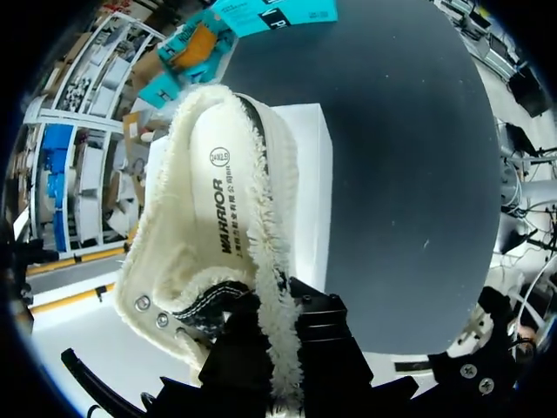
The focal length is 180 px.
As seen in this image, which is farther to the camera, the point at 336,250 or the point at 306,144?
the point at 336,250

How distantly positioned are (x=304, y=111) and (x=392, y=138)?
0.629ft

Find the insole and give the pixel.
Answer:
(218,192)

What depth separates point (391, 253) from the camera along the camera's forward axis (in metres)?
0.267

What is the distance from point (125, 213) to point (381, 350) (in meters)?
2.344

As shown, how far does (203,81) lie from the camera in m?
1.219

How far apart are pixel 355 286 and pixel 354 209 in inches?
5.37

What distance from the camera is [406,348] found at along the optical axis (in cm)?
25.2

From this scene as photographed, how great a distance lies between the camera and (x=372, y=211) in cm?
27.7

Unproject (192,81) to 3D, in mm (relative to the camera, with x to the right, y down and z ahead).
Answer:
(-803, -1169, 1161)

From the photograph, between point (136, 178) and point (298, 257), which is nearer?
point (298, 257)

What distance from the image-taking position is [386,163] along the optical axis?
26.3 cm

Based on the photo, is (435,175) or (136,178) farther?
(136,178)

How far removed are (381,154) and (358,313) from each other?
0.286 metres

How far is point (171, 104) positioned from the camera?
1202mm

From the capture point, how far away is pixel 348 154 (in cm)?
28.4

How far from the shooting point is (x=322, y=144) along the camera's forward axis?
0.573ft

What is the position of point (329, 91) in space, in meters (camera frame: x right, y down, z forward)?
(0.086, -0.231, 0.285)
